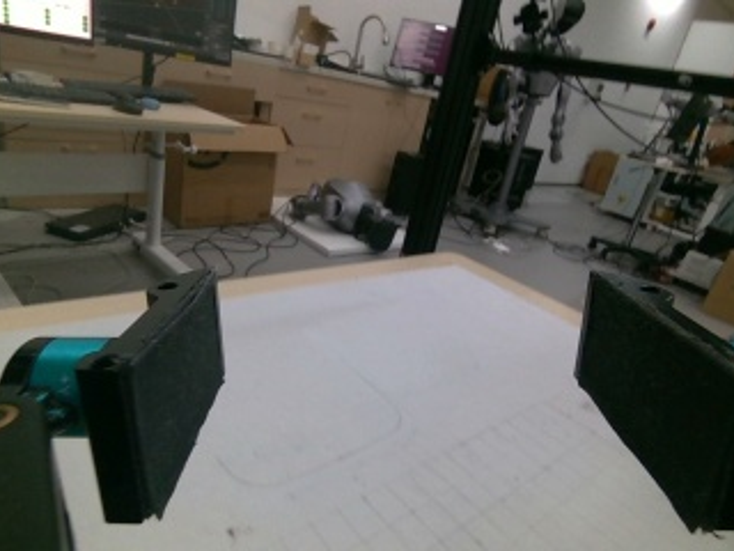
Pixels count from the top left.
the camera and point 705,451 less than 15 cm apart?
yes
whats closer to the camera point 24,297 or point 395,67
point 24,297
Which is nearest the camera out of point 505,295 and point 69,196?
point 505,295
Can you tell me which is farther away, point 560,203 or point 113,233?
point 560,203
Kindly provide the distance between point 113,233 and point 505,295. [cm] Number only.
200
